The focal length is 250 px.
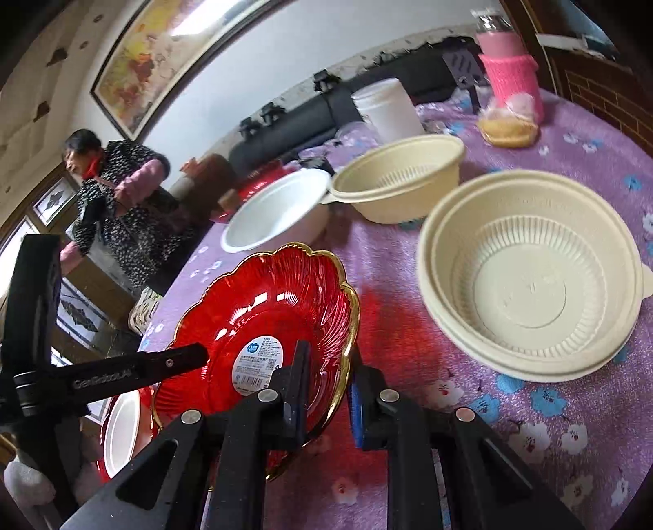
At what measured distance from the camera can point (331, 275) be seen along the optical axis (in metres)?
0.144

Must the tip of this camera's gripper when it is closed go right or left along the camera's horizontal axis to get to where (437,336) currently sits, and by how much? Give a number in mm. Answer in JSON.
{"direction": "right", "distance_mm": 69}

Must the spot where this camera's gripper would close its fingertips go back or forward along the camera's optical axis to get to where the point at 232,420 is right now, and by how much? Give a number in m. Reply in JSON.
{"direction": "back", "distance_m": 0.064}

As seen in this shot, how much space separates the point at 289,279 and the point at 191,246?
1023 mm

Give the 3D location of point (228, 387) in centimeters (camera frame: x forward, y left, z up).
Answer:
(15.3, 6.4, -7.3)

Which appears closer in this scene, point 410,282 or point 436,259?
point 436,259

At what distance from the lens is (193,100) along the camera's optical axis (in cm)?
130.6

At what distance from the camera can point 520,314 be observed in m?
0.116

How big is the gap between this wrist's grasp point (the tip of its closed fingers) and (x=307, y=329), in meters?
0.024

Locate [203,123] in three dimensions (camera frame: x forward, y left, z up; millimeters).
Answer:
(1466, 900, 1194)

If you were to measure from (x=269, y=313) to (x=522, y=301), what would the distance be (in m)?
0.174

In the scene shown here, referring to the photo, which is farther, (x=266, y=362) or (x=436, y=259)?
(x=266, y=362)

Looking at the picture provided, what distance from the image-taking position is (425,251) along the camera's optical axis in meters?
0.133

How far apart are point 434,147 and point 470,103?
26.9 centimetres

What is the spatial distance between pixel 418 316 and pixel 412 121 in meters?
0.307

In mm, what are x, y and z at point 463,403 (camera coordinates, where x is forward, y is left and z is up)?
(108, -75, -65)

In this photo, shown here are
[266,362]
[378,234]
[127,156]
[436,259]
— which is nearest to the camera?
[436,259]

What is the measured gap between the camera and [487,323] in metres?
0.127

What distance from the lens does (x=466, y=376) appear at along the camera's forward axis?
0.116m

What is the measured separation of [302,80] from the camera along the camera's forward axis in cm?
117.8

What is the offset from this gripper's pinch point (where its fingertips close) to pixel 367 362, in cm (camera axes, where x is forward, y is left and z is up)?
(2.8, -2.8, -1.6)

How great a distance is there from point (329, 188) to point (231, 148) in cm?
179.3

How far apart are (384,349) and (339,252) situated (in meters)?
0.114

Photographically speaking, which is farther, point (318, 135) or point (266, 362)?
point (318, 135)

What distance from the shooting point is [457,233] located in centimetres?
14.2

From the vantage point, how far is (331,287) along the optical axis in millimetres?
144

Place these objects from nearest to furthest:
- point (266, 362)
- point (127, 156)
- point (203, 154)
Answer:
point (266, 362)
point (127, 156)
point (203, 154)
